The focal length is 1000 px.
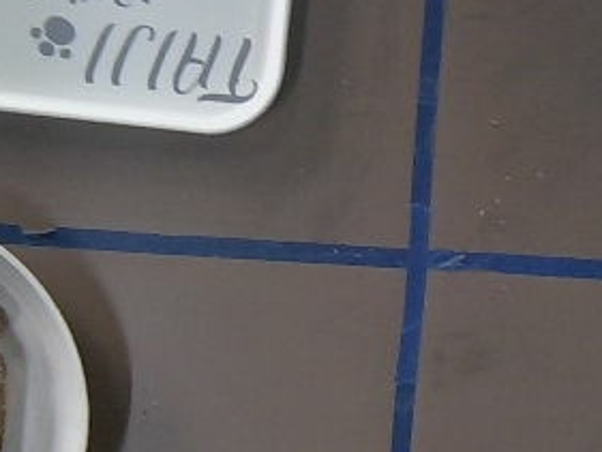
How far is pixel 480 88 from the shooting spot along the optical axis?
1.561ft

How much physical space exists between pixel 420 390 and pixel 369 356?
0.03m

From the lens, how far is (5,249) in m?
0.48

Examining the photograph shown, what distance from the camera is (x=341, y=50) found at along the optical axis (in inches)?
18.81

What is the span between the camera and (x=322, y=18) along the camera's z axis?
47.7 cm

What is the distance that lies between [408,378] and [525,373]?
5.8 centimetres

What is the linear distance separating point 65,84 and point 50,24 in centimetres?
2.8

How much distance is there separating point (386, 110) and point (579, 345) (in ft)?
0.49

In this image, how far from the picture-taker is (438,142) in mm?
478

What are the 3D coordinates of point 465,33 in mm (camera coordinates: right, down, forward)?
(79, -92, 475)

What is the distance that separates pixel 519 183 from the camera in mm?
477

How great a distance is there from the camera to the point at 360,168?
0.48 m

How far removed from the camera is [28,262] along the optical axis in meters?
0.49

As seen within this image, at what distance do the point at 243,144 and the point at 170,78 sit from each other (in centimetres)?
4.5

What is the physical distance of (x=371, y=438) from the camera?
19.05 inches

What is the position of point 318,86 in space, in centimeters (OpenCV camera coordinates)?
(0.8, -6.6, 47.9)

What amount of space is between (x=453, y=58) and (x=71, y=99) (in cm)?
18.0

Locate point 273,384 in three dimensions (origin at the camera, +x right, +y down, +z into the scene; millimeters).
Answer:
(-13, 77, 484)
